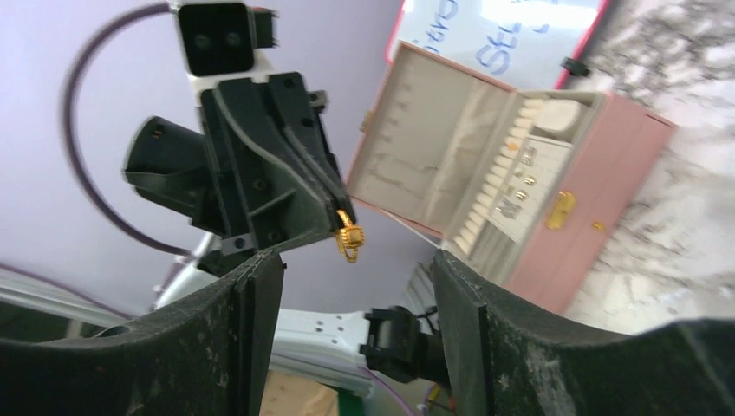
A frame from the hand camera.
Where should a robot be, left or right of the pink jewelry box at (506, 168), to push it away from the side edge of the picture it's nearest?
=> right
Seen from the wrist camera, if the lid were carried over to a box held by the gripper, which way would the lid move, right or left?
=> left
